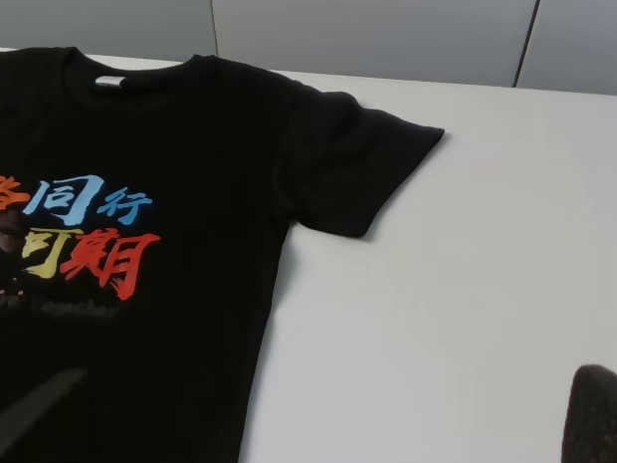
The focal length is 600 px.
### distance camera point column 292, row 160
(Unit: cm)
56.3 cm.

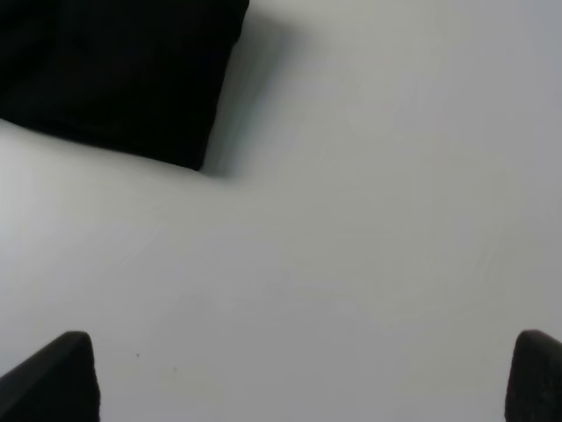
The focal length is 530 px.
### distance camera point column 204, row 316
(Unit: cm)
35.3 cm.

